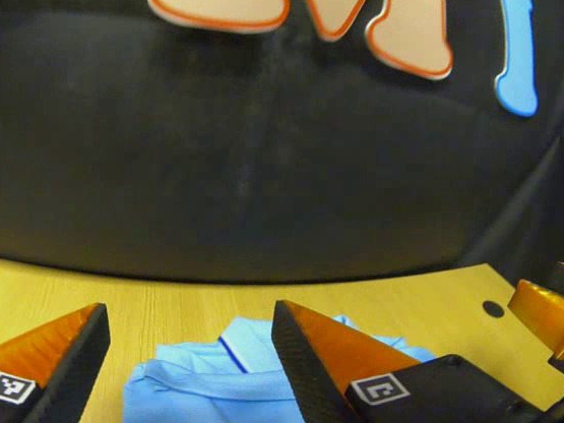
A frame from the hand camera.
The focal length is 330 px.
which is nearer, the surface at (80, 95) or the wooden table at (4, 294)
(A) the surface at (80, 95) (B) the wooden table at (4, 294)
(A) the surface at (80, 95)

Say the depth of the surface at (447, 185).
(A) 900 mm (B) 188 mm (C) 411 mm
(C) 411 mm

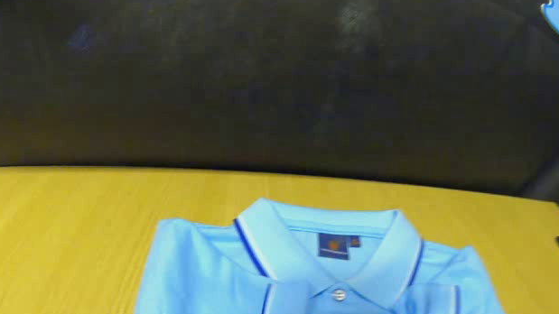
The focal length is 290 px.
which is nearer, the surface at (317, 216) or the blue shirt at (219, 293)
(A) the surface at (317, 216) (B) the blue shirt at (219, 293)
(B) the blue shirt at (219, 293)

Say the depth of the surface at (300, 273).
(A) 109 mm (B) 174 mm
(B) 174 mm

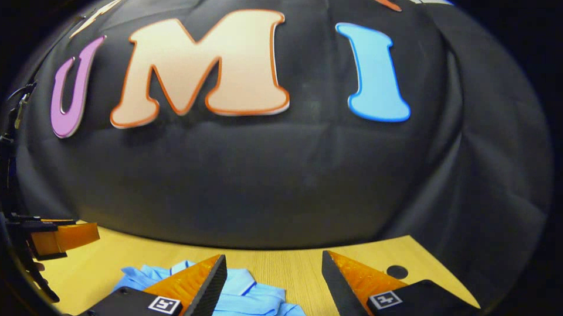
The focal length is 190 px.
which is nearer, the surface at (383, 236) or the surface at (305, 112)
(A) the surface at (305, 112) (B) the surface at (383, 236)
(A) the surface at (305, 112)

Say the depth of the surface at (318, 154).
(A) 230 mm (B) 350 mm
(B) 350 mm

